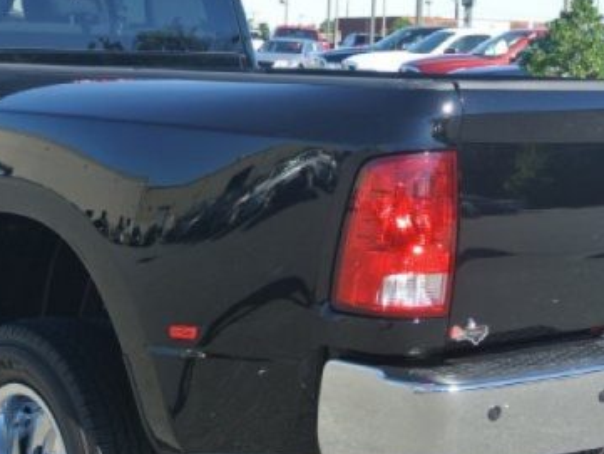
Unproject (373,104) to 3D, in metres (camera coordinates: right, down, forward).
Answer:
(0.16, -0.27, 2.89)

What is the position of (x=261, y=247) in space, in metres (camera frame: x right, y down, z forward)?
(-0.09, 0.05, 2.98)

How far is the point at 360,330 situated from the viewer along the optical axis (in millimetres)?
2900

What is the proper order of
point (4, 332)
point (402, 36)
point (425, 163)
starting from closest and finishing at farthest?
point (425, 163) < point (4, 332) < point (402, 36)

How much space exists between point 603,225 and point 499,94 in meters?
0.48

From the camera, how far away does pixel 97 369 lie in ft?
11.1

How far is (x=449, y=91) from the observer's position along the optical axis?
2915 millimetres

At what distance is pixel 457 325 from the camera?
2.97 meters

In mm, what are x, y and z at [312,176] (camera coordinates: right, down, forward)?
(22, -112, 2913)

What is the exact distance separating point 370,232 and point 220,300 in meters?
0.41

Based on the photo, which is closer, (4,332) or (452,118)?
(452,118)

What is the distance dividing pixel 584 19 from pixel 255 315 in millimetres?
15079

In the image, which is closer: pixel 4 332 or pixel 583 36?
pixel 4 332

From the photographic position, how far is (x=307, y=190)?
9.58 ft

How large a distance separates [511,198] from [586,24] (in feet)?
48.7

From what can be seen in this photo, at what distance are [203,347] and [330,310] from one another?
0.35m

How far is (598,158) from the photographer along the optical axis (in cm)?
320

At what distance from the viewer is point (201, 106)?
126 inches

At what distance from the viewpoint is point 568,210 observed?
3142 mm

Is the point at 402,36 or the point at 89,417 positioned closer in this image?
the point at 89,417

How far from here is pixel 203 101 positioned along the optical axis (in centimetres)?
321

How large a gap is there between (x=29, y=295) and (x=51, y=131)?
0.80m

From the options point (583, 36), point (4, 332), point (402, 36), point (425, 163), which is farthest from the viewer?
point (402, 36)
